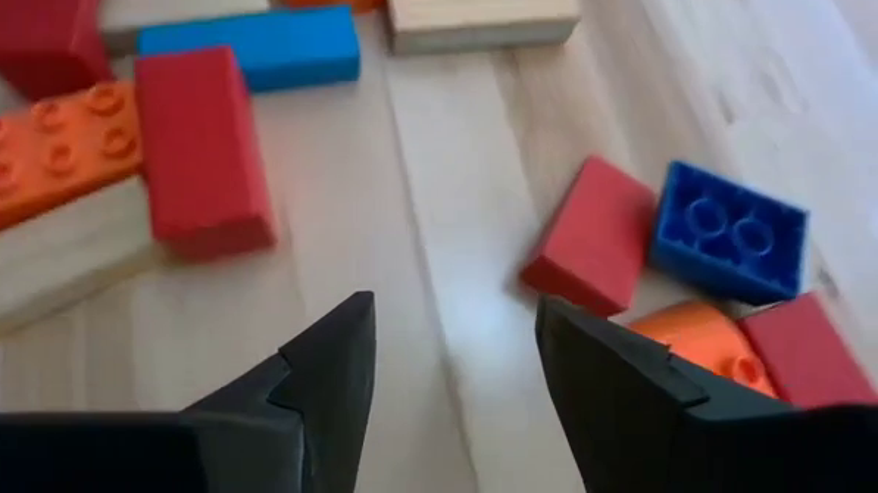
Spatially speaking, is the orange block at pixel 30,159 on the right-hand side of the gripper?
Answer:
No
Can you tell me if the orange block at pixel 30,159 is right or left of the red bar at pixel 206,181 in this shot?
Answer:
Left
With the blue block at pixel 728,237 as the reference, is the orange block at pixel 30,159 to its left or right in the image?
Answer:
Left
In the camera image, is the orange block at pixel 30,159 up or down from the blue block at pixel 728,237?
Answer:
Up
